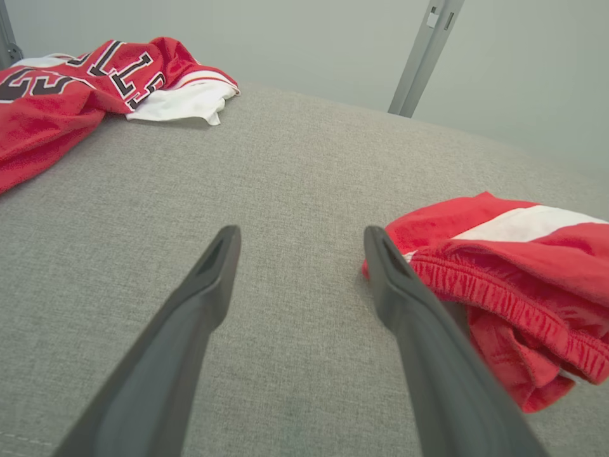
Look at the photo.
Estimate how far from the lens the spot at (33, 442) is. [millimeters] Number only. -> 127
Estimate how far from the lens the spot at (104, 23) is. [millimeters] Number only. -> 604
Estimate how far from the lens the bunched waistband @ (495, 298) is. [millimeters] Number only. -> 159
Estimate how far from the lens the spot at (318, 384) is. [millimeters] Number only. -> 169
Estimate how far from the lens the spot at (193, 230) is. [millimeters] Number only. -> 212
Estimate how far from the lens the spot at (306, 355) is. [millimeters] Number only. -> 177
